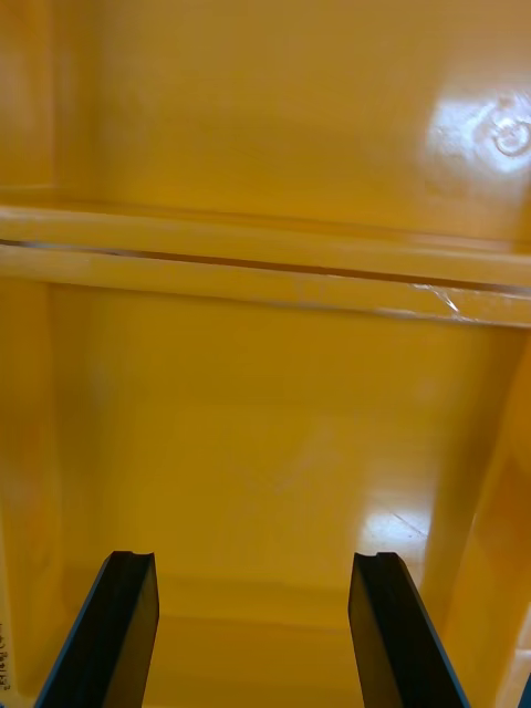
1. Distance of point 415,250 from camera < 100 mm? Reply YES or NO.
NO.
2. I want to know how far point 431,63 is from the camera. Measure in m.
It's 0.230 m away.
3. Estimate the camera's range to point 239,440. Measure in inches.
I'd estimate 11.7 in.
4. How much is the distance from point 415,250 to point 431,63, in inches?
Looks like 4.5 in.
